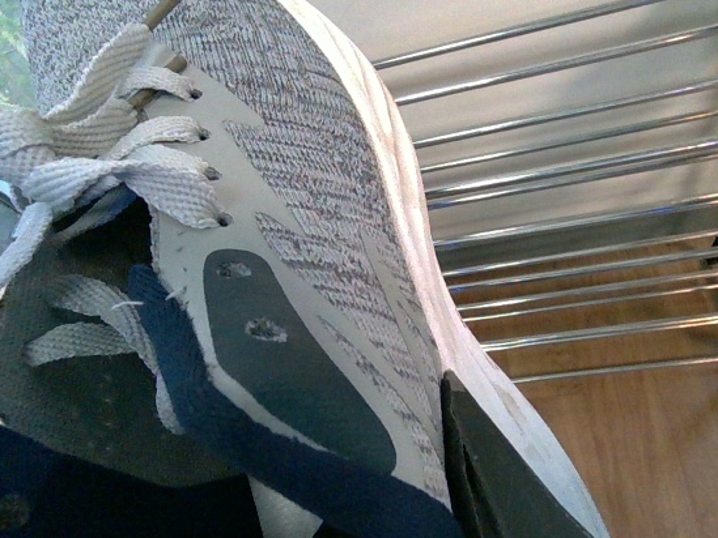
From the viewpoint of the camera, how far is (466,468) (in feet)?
0.228

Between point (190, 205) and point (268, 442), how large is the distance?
39 mm

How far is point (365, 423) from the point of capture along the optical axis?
0.068m

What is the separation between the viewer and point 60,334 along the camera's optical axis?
91 mm

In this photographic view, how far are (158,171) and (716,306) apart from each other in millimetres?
810

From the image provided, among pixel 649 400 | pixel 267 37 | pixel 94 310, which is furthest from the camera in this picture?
pixel 649 400

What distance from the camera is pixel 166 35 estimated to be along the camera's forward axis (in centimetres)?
11.9

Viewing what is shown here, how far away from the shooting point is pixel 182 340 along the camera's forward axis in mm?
66

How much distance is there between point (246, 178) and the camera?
0.091 m

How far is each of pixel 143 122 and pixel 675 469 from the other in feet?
2.397

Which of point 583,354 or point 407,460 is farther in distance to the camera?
point 583,354

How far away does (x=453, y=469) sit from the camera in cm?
7.1

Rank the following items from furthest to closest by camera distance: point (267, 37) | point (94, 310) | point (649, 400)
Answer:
point (649, 400)
point (267, 37)
point (94, 310)

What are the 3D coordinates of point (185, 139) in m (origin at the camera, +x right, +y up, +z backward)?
(-0.031, 0.023, -0.093)

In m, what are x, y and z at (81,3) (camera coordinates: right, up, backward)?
(-0.072, 0.069, -0.138)

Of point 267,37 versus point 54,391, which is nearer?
point 54,391

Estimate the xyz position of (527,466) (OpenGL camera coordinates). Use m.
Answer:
(0.023, -0.027, -0.070)

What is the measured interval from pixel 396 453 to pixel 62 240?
6.7 cm

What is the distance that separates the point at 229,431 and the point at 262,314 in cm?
1.6

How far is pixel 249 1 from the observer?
0.417 ft

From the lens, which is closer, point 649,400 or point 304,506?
point 304,506

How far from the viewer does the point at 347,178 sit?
0.104 metres
